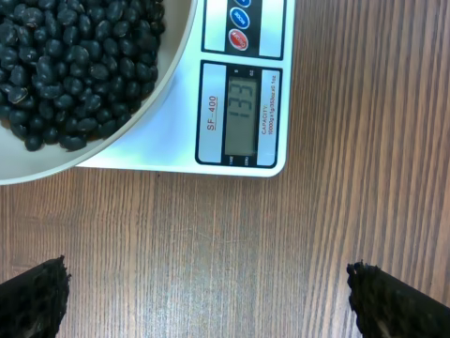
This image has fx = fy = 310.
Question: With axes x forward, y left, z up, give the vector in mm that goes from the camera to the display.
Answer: (202, -16, 36)

